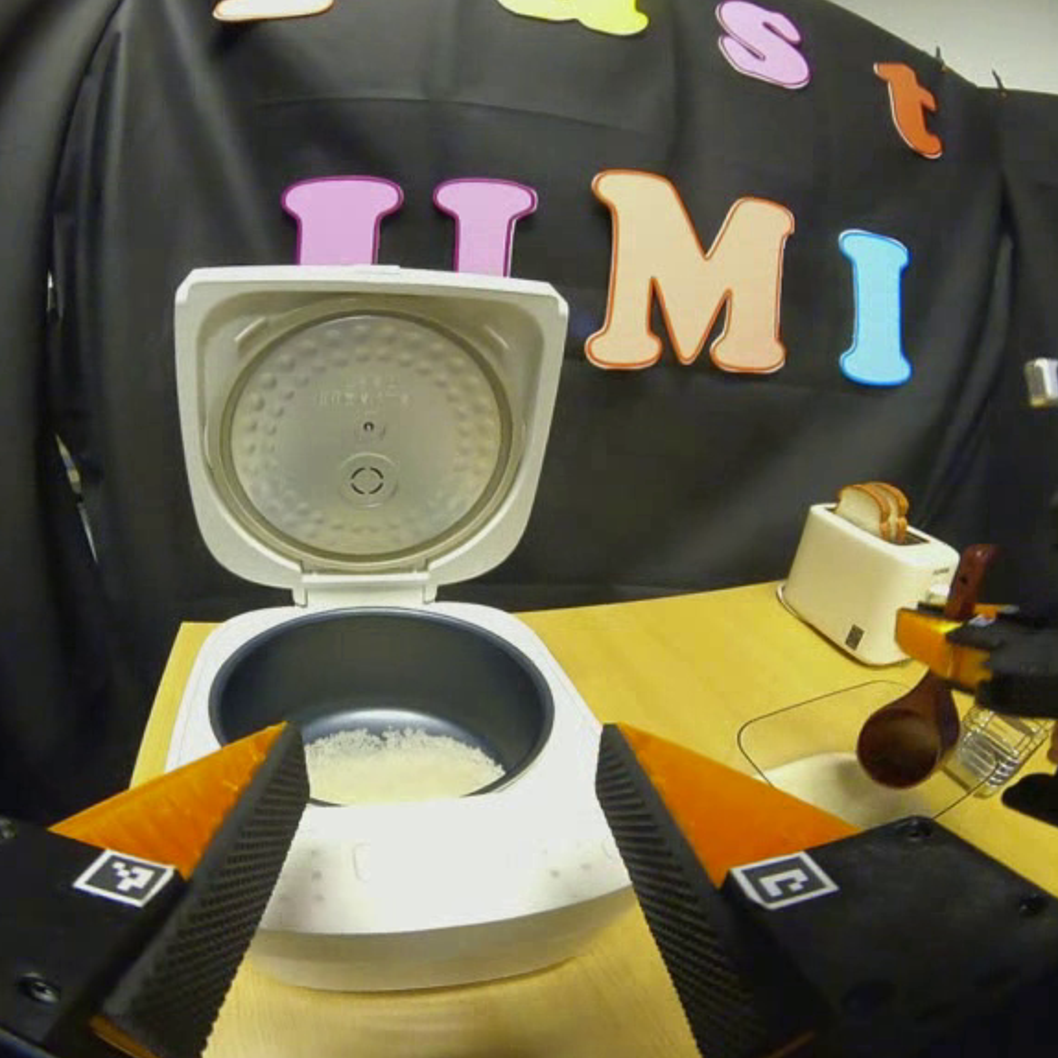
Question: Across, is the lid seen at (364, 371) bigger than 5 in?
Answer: Yes.

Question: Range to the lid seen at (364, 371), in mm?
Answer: 327 mm.

